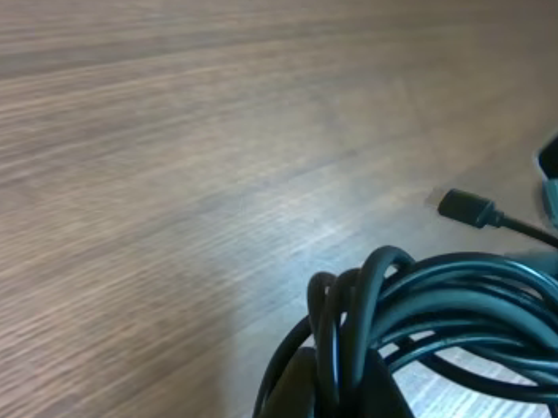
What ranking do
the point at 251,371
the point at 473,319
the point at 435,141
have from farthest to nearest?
the point at 435,141 → the point at 251,371 → the point at 473,319

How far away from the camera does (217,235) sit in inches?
12.02

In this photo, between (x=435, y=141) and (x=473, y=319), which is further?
(x=435, y=141)

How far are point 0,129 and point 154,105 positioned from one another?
8.0 cm

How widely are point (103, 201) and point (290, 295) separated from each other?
0.12m

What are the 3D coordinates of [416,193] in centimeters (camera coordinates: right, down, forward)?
(11.1, -1.2, 40.5)

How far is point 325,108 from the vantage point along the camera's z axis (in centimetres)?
38.3

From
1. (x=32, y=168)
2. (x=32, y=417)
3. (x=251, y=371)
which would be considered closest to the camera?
(x=32, y=417)

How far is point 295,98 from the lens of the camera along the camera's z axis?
36.9 centimetres

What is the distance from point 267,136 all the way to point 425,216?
14.7cm

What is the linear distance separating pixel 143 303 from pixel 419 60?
0.34 m

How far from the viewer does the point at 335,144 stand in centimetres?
37.6

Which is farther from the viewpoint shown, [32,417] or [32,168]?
[32,168]

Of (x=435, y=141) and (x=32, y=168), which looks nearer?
(x=32, y=168)

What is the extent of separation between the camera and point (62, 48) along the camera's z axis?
0.960ft

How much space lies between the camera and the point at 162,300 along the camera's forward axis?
0.911ft

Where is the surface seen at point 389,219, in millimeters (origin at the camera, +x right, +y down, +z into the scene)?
(83, 8, 380)

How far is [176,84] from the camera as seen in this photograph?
32.2 cm

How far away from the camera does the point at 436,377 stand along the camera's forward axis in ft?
1.17

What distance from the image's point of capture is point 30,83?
0.28 m

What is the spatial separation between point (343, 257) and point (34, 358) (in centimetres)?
18.7

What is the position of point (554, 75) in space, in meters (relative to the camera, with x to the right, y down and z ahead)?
(0.349, -0.171, 0.611)
